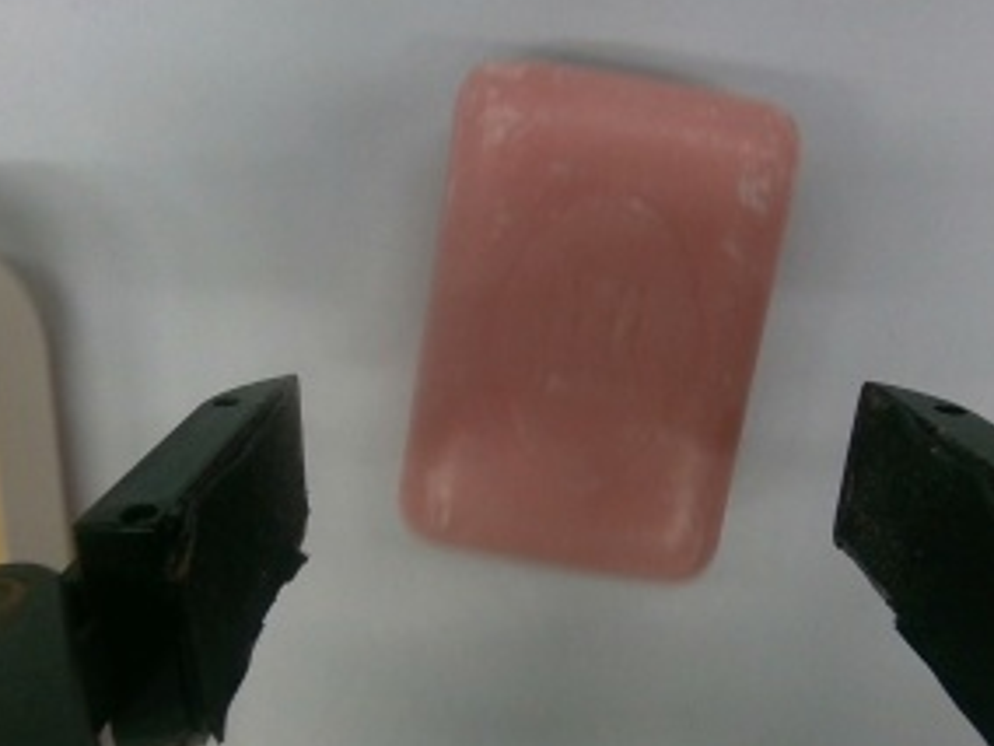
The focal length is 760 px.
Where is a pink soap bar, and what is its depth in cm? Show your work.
Location: (596, 383)
Opposite edges: (564, 564), (635, 75)
Size in the image = √((635 − 564)² + (564 − 75)²) = 494 px
Actual size ≈ 7.6 cm
Distance from the camera = focal length × actual size / size in the image = 760 × 7.6 / 494 = 11.7 cm
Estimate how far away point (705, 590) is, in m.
0.153
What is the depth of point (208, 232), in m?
0.141
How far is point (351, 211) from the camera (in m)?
0.140
